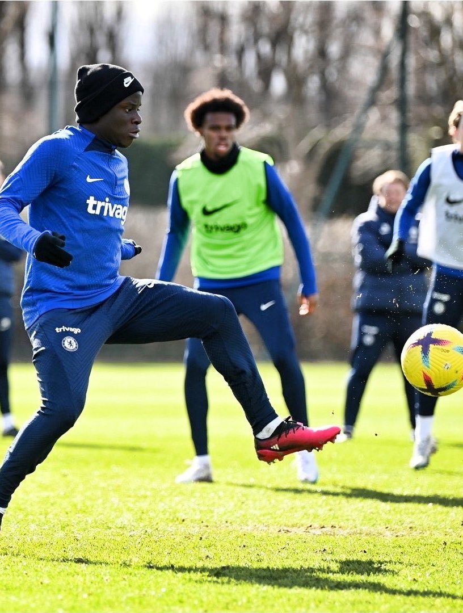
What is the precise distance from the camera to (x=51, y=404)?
9.07 meters

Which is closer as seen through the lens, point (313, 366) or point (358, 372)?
point (358, 372)

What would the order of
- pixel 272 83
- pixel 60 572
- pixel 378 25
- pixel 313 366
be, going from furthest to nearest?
pixel 272 83, pixel 378 25, pixel 313 366, pixel 60 572

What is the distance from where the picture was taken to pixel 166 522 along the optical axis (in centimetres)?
1069

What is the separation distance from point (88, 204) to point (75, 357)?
2.53ft

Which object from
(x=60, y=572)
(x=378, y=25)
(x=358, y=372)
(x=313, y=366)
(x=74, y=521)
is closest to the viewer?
(x=60, y=572)

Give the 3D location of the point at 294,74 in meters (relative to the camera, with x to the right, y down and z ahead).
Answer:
(2.24, -8.29, 70.94)

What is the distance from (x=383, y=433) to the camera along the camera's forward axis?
20.5 metres

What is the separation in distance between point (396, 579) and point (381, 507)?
3.31 metres

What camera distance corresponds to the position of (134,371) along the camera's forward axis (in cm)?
4497

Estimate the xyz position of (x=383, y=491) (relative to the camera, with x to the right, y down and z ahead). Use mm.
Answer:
(977, 1192, 12797)

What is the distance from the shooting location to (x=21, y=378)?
129 ft

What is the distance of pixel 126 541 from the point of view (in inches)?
381

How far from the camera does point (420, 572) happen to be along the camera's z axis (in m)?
8.48

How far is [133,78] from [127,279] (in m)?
1.02

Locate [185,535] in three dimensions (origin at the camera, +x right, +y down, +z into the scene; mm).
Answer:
(-230, 1155, 10031)

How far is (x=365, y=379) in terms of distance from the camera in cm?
1794

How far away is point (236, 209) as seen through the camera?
13625 mm

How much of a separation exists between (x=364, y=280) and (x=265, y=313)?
472 cm

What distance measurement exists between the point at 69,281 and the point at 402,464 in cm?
652

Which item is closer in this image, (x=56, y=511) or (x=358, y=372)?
(x=56, y=511)

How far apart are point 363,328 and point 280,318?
4522 mm

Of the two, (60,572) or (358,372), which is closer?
(60,572)
